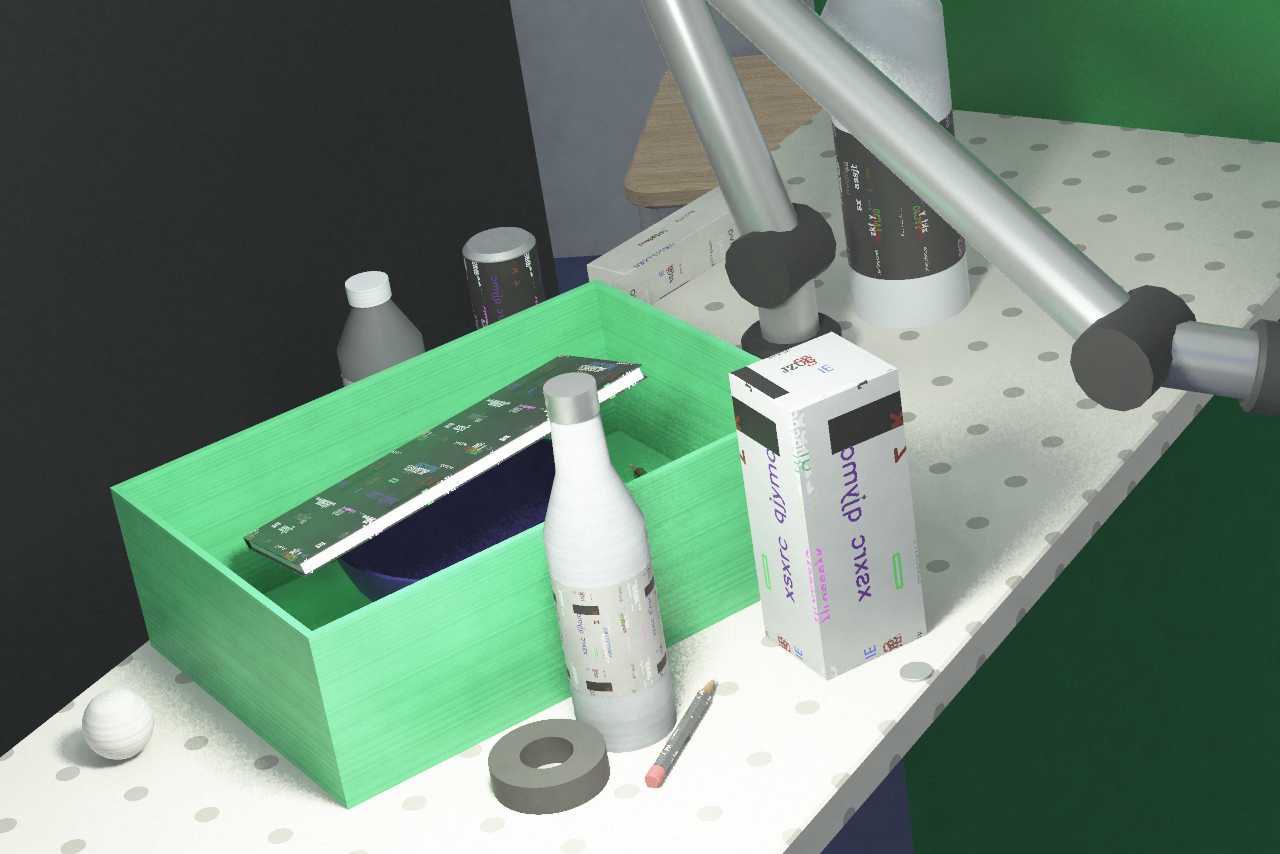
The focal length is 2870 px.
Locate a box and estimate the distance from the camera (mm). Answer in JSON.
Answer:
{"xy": [669, 250], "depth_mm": 2231}

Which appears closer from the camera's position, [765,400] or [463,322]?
[765,400]

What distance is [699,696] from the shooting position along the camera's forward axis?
1.722 metres

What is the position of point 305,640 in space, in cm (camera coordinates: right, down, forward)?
(-19.0, 12.2, 163.5)

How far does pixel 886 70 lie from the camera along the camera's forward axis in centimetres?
203.7

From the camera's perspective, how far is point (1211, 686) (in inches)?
103.73

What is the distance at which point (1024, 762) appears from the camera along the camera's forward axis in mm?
2805

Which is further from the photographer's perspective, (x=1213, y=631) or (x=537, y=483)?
(x=1213, y=631)

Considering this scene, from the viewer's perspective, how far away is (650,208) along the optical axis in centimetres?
348.3

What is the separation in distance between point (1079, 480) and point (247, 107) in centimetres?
87.8

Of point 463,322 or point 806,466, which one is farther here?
point 463,322

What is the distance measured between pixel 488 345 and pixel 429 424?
6.7 centimetres

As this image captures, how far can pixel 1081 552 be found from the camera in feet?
8.672

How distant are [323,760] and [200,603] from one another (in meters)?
0.144

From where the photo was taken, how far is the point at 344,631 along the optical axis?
1642 millimetres

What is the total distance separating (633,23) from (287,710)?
2650 millimetres

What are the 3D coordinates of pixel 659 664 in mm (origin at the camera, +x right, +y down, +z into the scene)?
(11, 139, 1686)

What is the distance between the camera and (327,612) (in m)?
1.882
